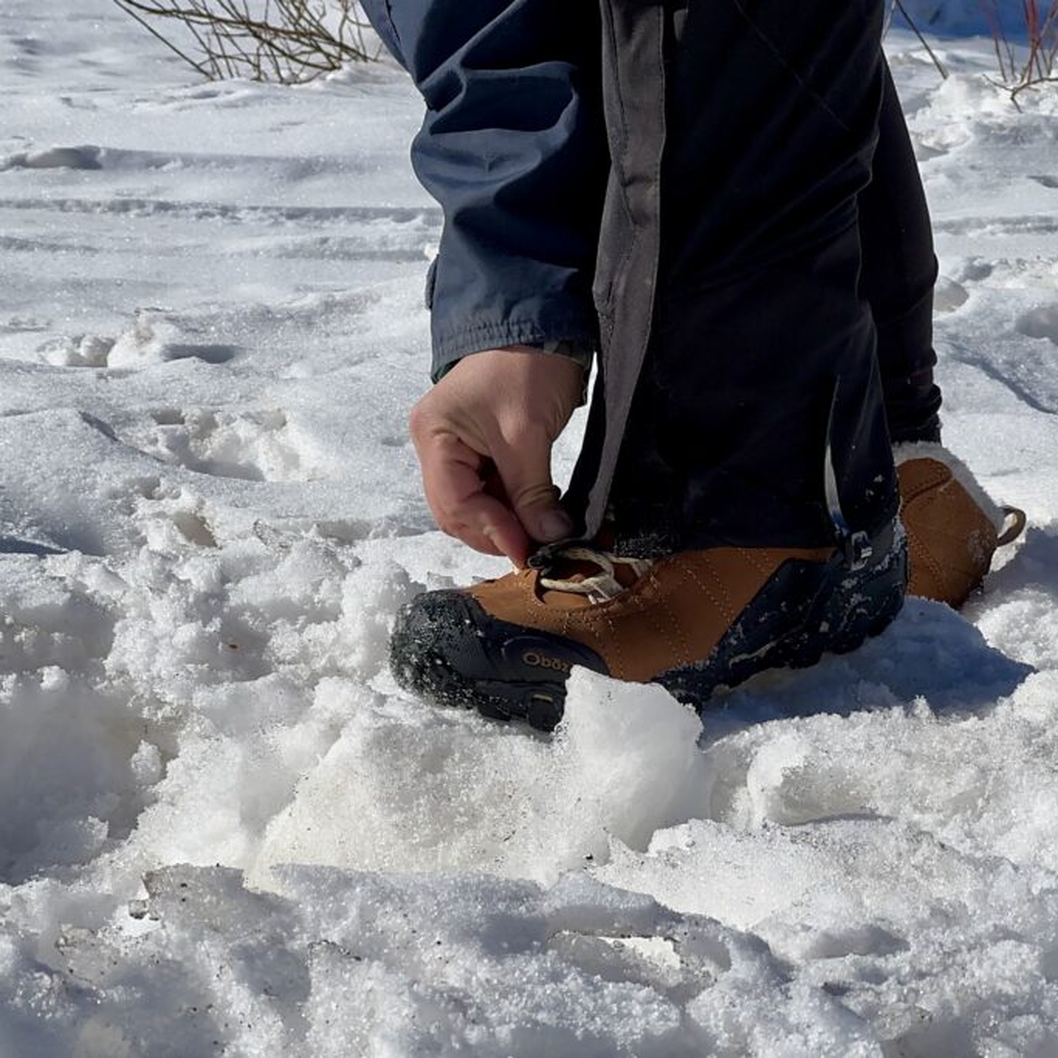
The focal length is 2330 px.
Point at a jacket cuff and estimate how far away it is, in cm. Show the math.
Location: (510, 335)
Edge pixels: (434, 343), (598, 329)
Size in pixels = √((598 − 434)² + (343 − 329)²) = 165 px
True size ≈ 9.1 cm
Depth = focal length × true size ÷ size in pixels = 2330 × 9.1 ÷ 165 = 128.5 cm
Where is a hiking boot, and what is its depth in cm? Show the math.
Location: (643, 621)
Edge pixels: (391, 660), (905, 580)
Size in pixels = √((905 − 391)² + (660 − 580)²) = 520 px
True size ≈ 30.4 cm
Depth = focal length × true size ÷ size in pixels = 2330 × 30.4 ÷ 520 = 136.2 cm
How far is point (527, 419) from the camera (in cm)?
127.9
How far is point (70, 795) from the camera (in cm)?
129.7
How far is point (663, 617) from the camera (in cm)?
136.2
